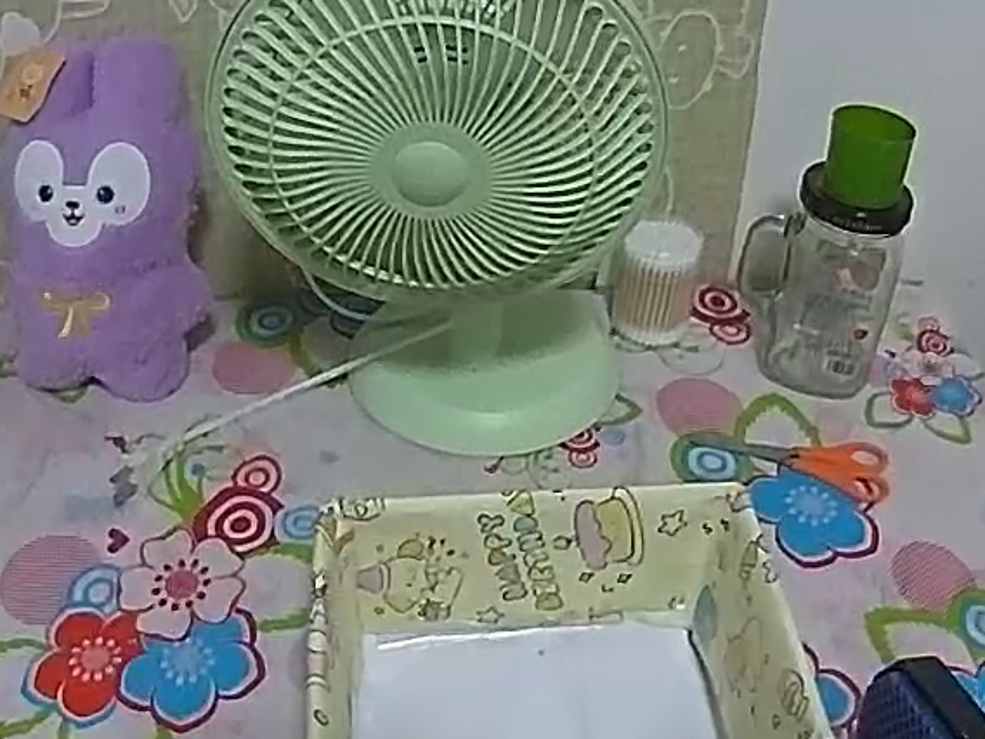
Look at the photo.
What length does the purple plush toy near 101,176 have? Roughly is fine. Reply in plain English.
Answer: The actual length of the purple plush toy near 101,176 is close to 222 mm.
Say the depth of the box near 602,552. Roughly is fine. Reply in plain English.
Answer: From the lens, the box near 602,552 is about 486 mm away.
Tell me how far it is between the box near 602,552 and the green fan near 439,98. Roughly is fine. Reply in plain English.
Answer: In the real scene, the box near 602,552 and the green fan near 439,98 are separated by 220 mm, point to point.
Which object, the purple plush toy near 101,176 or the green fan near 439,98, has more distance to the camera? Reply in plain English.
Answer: Between the purple plush toy near 101,176 and the green fan near 439,98, the object deeper in the scene is the purple plush toy.
